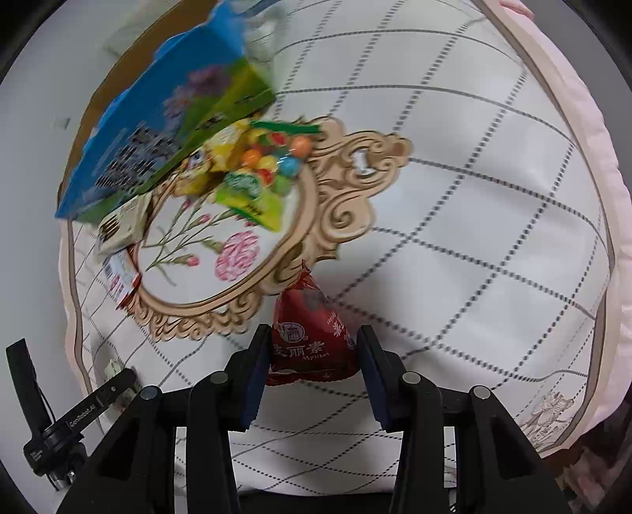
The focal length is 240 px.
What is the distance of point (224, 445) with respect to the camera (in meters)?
0.049

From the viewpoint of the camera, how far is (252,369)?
8.0 centimetres

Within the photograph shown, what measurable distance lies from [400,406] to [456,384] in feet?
0.171

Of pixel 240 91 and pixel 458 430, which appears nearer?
pixel 458 430

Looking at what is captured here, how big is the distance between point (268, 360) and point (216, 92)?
203 millimetres

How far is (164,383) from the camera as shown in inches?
5.91

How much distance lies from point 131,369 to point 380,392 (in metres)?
0.227

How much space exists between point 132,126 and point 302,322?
0.224 m

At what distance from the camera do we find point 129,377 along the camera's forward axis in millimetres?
159

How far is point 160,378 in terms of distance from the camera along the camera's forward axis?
153 mm

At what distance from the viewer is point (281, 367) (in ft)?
0.343

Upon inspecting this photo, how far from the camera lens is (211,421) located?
53mm

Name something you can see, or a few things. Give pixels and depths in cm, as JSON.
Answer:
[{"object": "red triangular packet", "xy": [312, 336], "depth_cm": 10.0}]

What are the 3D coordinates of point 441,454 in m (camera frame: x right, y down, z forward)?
(0.031, 0.048, 0.041)

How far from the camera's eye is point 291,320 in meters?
0.101

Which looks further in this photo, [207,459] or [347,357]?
[347,357]

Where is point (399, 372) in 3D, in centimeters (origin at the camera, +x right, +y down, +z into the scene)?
(2.9, 3.8, 7.6)

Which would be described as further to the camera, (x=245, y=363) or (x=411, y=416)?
(x=245, y=363)
